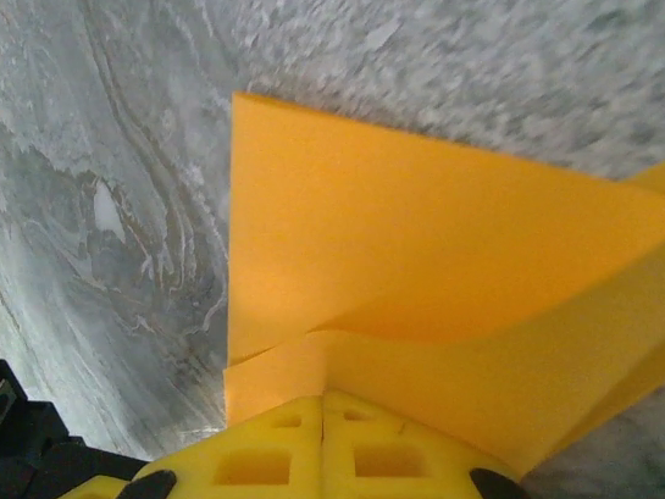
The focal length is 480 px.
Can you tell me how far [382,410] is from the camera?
8.3 centimetres

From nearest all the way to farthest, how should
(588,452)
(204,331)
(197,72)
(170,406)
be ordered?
1. (588,452)
2. (197,72)
3. (204,331)
4. (170,406)

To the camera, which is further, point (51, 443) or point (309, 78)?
point (51, 443)

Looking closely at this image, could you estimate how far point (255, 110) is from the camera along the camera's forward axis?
8.7 centimetres

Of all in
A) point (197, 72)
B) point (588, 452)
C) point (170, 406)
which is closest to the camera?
point (588, 452)

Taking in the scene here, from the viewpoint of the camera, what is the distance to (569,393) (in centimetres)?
6.2

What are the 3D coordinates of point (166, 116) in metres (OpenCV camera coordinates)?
(-0.040, -0.032, 0.112)

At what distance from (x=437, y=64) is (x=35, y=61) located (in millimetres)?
158

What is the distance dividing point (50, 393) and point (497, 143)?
0.946 ft

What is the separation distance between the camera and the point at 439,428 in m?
0.077

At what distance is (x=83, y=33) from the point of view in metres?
0.131

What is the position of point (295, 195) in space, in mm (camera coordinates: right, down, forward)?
(-7, -10, 86)

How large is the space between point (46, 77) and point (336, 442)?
0.157m

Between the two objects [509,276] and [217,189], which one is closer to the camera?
[509,276]

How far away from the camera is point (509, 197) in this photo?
0.061 metres

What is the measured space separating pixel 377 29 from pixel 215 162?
0.049 m

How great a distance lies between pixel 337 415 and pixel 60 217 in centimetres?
15.2

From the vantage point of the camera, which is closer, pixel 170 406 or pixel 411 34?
pixel 411 34

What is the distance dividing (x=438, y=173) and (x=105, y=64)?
105 mm

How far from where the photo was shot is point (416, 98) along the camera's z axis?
0.218ft

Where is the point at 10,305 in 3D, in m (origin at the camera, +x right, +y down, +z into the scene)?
(-0.196, 0.034, 0.283)

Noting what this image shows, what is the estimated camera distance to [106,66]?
0.414 ft

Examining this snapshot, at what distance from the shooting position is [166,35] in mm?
103
